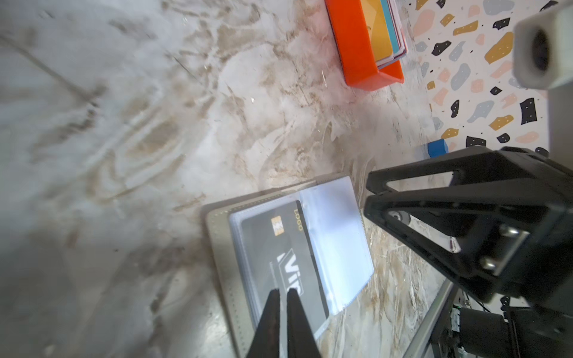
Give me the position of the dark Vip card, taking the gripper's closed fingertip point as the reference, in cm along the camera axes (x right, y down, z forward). (-0.4, -2.2, 4.3)
